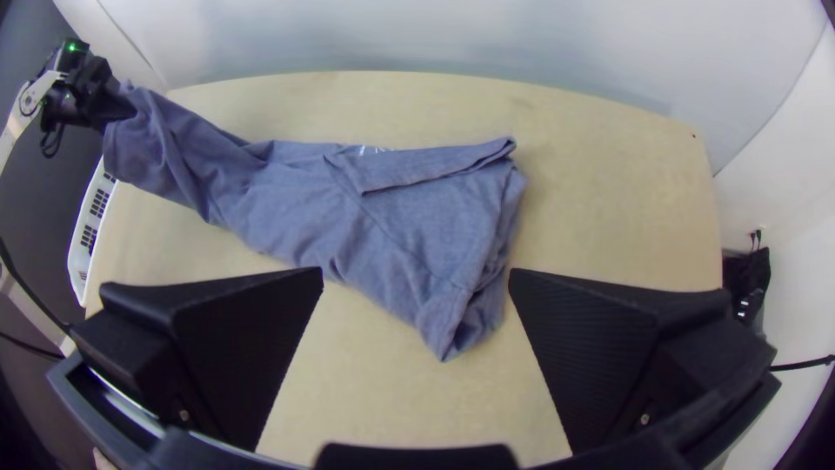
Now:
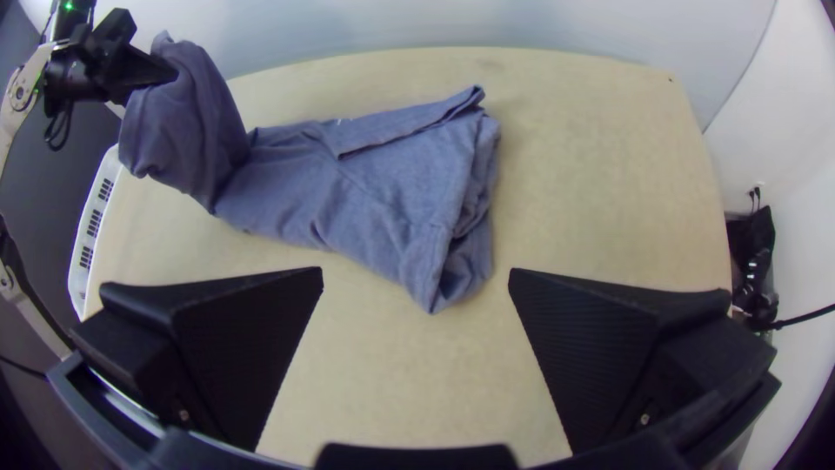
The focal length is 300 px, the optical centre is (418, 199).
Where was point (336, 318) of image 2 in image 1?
[349, 350]
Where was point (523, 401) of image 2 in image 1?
[514, 437]
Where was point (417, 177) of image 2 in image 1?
[441, 227]
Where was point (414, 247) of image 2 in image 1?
[433, 302]
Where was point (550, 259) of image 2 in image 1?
hidden
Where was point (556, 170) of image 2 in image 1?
[574, 227]
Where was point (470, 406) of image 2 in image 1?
[467, 438]
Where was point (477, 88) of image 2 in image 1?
[510, 141]
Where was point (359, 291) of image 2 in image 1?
[374, 327]
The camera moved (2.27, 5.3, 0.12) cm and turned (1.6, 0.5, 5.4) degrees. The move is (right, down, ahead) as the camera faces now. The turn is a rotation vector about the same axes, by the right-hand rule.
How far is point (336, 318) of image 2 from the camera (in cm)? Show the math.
Match in image 1: (349, 350)
Lens distortion: too large to triangulate
Estimated depth ≈ 26.9 cm
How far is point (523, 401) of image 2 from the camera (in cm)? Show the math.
Match in image 1: (514, 437)
Lens distortion: too large to triangulate
Estimated depth ≈ 20.6 cm
